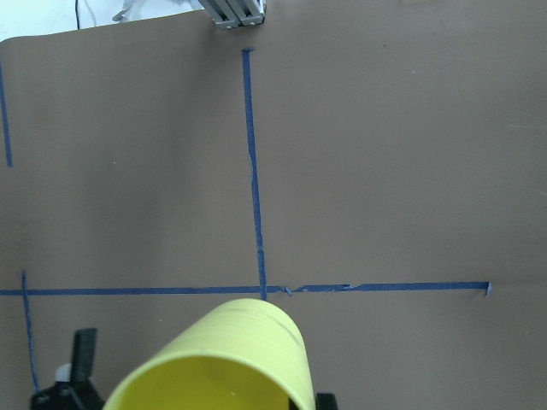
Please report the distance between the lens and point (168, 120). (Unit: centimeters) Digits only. 57.6
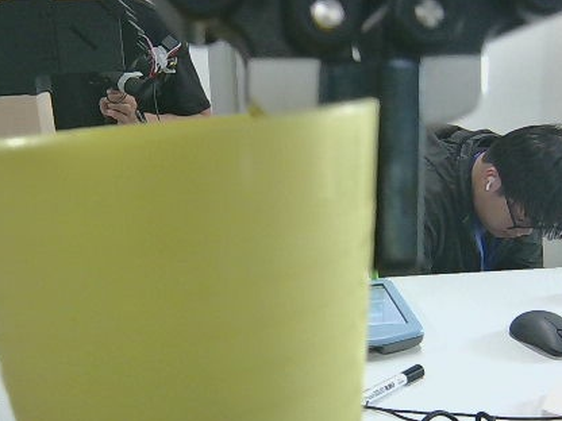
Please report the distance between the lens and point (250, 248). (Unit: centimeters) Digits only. 10.5
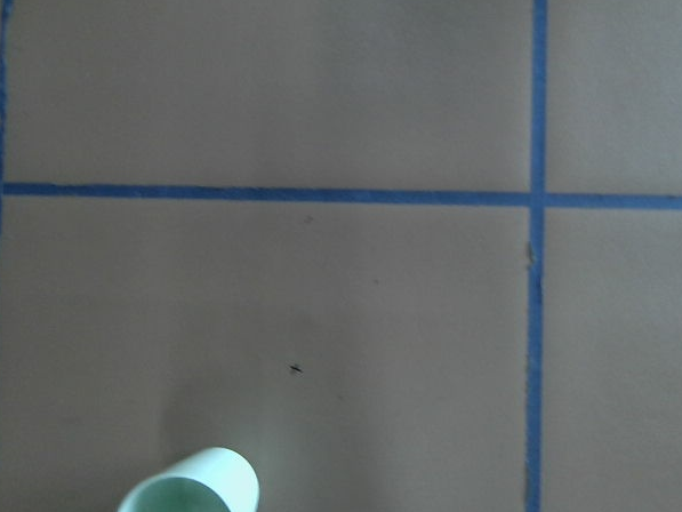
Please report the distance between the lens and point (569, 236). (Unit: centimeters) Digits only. 36.6
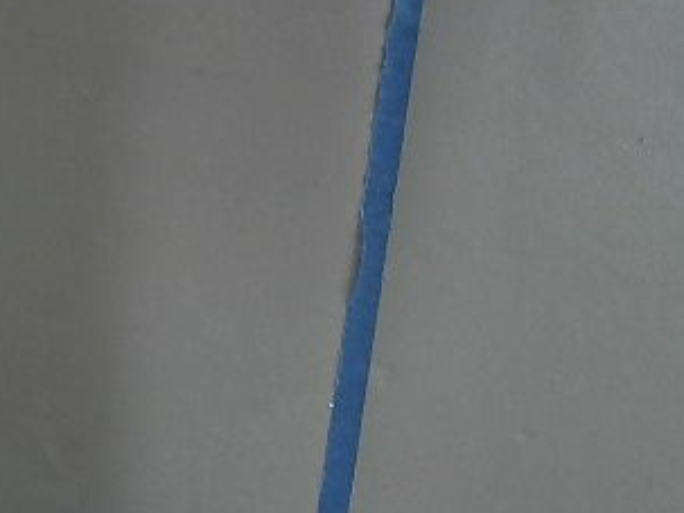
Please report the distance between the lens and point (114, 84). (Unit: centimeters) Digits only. 32.0
